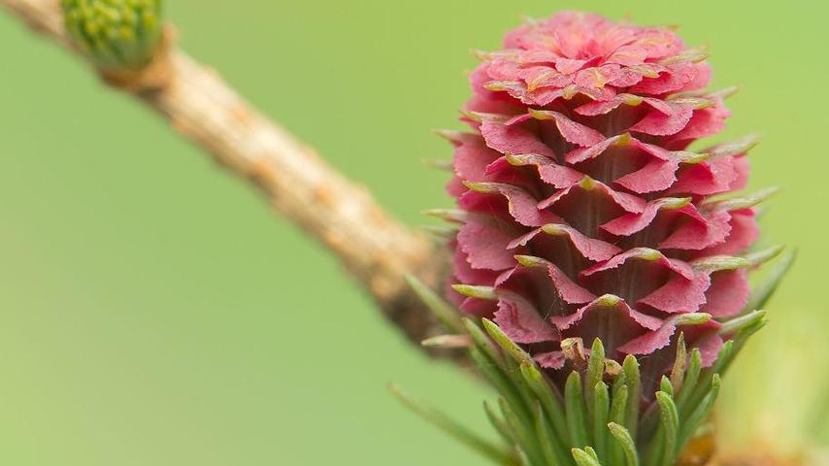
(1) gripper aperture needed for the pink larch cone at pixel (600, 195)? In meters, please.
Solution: 0.011 m
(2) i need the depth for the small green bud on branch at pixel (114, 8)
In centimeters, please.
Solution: 7.3 cm
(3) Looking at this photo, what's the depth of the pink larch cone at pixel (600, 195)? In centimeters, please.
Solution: 6.0 cm
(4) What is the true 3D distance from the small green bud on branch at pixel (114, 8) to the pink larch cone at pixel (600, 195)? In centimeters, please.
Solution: 2.6 cm
